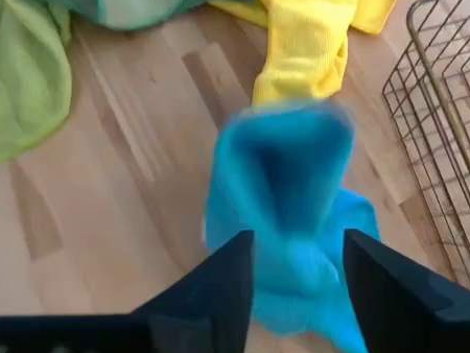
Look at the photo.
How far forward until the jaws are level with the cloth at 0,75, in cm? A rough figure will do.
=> Around 25 centimetres forward.
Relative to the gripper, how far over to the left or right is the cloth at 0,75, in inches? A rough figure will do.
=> That's 11 inches left.
